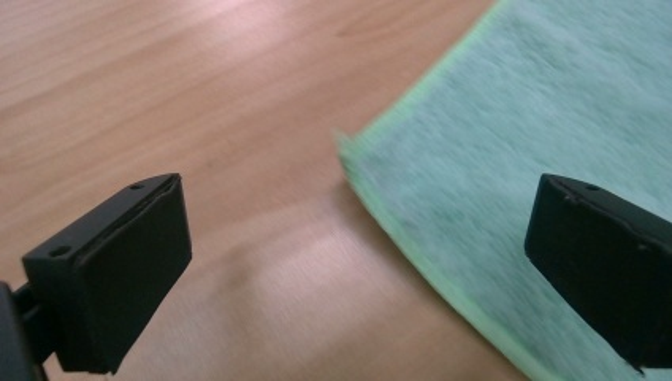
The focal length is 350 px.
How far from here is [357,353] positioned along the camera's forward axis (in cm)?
10.8

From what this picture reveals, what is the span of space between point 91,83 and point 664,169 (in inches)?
9.57

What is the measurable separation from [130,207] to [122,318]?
21 millimetres

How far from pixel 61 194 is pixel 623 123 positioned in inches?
8.97

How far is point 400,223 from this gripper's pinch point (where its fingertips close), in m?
0.021

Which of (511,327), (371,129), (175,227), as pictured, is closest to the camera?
(175,227)

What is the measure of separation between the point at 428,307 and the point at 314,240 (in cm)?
4.4

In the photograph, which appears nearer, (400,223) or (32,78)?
(400,223)

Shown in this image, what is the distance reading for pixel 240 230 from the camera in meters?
0.125

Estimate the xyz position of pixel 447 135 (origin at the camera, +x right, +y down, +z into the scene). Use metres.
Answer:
(0.045, -0.022, 0.140)

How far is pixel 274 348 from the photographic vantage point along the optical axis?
10.8cm

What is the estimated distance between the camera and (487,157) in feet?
0.445

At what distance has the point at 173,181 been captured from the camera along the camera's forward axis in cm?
8.0

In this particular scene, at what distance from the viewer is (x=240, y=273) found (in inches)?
4.66

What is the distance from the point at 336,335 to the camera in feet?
0.360

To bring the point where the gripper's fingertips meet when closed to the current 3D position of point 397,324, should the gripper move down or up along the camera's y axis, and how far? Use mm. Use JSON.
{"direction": "down", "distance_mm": 41}

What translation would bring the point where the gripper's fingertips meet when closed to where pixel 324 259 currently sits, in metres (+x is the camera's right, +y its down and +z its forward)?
(-0.014, 0.022, 0.008)

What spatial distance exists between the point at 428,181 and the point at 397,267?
36 mm

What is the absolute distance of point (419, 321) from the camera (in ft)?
0.364

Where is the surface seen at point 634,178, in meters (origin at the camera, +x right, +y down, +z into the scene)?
(0.115, -0.005, 0.131)

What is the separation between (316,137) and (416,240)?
0.057 meters

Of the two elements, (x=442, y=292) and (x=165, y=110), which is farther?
(x=165, y=110)

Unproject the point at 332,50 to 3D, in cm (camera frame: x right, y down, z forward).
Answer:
(-0.2, -6.6, 16.1)

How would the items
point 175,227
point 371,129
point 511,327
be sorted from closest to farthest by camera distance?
point 175,227 < point 511,327 < point 371,129

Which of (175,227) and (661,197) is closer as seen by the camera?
(175,227)

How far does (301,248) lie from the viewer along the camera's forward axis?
0.399 feet

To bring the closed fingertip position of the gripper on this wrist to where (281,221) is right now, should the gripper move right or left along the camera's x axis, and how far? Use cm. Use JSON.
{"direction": "left", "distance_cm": 3.0}
